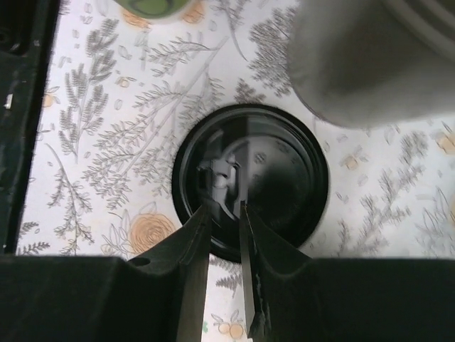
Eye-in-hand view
[request] Is the black lid at (257,146) within a radius of 0.078 metres around the gripper fingertips?
[reply] Yes.
